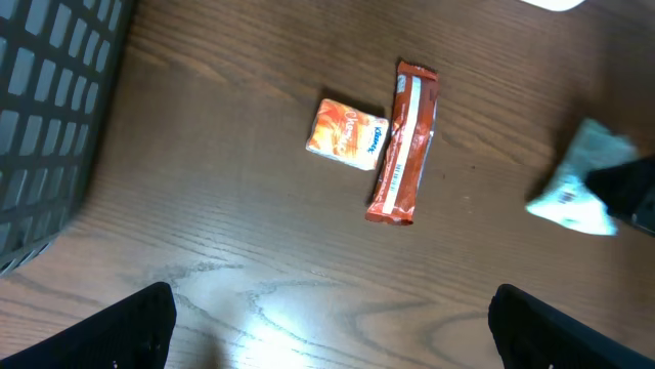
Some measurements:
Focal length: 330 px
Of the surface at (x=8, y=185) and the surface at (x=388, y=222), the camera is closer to the surface at (x=8, y=185).
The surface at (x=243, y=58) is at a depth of 344 mm.
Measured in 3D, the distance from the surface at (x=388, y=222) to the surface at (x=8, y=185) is 308 mm.
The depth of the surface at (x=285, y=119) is 354 mm.
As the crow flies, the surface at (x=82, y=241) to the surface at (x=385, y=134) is 327 mm.
